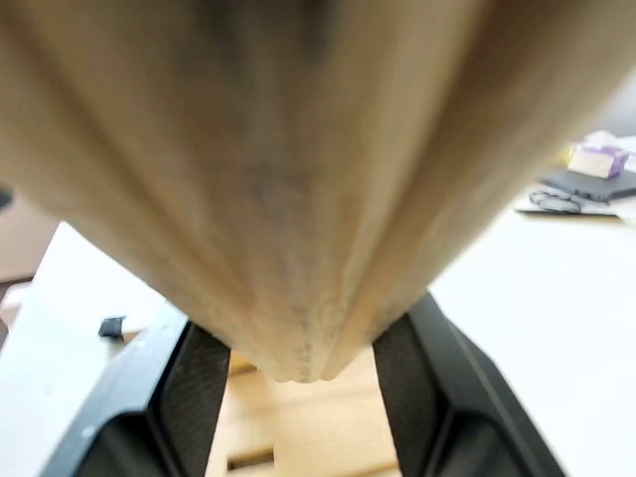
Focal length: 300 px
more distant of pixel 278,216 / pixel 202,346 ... pixel 202,346
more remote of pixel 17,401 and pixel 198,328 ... pixel 17,401
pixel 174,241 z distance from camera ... 5.2 cm
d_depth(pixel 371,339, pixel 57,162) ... 3.9 cm
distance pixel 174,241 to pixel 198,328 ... 2.4 cm
